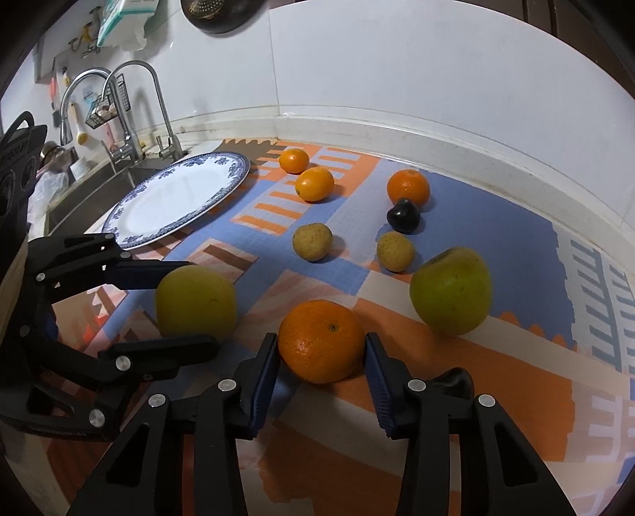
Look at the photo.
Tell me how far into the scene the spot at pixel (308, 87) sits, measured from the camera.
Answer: Approximately 0.286 metres.
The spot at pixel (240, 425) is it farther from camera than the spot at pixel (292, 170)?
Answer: No.
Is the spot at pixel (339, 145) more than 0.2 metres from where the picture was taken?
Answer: Yes.
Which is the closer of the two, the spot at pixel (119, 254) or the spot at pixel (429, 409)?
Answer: The spot at pixel (429, 409).
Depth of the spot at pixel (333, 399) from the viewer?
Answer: Approximately 0.110 metres.
